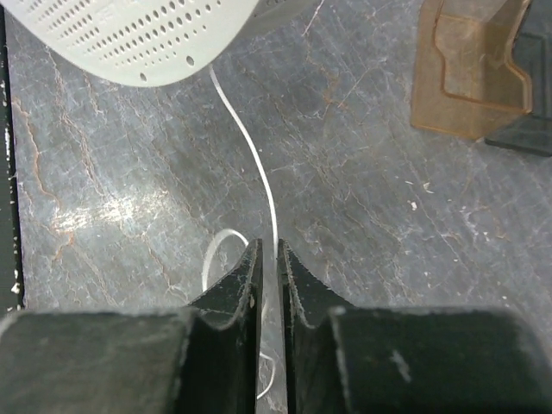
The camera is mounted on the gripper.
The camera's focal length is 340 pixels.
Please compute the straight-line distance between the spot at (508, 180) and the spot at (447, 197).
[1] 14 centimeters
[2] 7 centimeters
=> 2
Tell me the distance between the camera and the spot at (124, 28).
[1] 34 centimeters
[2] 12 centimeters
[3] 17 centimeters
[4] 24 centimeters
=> 2
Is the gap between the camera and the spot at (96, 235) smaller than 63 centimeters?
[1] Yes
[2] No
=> 1
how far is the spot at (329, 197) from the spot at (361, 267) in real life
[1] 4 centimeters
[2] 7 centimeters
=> 2
